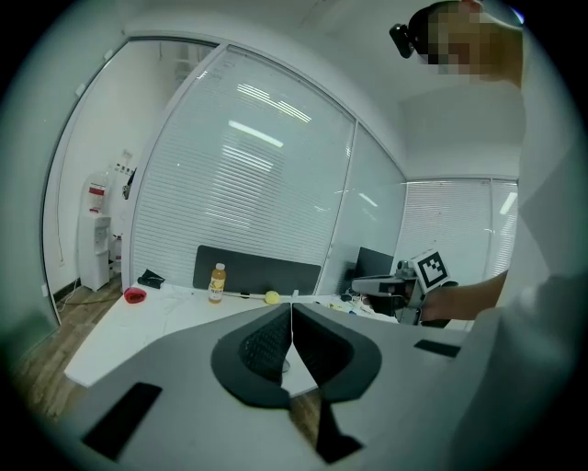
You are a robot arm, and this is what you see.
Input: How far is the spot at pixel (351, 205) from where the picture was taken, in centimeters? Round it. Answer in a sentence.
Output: From the viewpoint of this photo, the spot at pixel (351, 205) is 107 cm away.
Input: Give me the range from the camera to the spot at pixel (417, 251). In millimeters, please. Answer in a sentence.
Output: The distance between the lens and the spot at pixel (417, 251) is 1336 mm.
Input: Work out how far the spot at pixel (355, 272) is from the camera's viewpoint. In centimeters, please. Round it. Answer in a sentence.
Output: The depth of the spot at pixel (355, 272) is 98 cm.
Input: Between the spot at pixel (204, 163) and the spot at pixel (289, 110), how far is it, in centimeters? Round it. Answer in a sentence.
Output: The segment joining the spot at pixel (289, 110) and the spot at pixel (204, 163) has a length of 64 cm.
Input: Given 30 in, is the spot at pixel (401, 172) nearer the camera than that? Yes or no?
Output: no
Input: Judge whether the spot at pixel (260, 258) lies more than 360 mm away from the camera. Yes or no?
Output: yes
